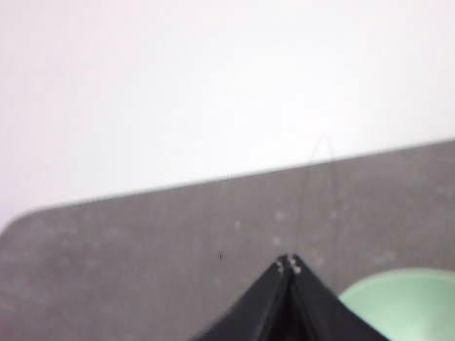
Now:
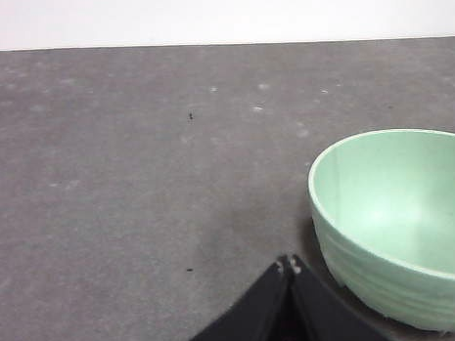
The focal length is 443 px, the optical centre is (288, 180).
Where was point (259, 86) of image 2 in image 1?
[276, 216]
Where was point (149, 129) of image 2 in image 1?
[186, 274]
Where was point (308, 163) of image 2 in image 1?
hidden
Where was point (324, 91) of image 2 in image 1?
[333, 215]
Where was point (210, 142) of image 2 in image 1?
[239, 281]
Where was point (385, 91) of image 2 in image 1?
[386, 208]
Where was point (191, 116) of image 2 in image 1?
[220, 256]
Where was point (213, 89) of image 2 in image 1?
[237, 224]
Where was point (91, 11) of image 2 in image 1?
[128, 164]
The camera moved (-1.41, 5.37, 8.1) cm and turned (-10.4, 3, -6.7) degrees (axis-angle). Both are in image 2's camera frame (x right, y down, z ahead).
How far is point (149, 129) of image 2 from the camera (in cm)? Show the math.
In image 1: (186, 274)
Lens distortion: small
Without the rotation = (186, 274) rotated by (10.4, -3, 6.7) degrees = (158, 179)
Disparity in y = 179 - 129 = 50 px
Pixels from centre = 179 - 180 = -1 px
Depth = (focal length * move down - pixels from centre * move ahead) / disparity = (443 * 5.37 - (-1) * 8.1) / 50 = (2378.91 - (-8.1)) / 50 = 2387.01 / 50 = 47.7 cm
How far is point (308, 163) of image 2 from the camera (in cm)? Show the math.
In image 1: hidden, so can't triangulate
Estimated depth: about 42.2 cm
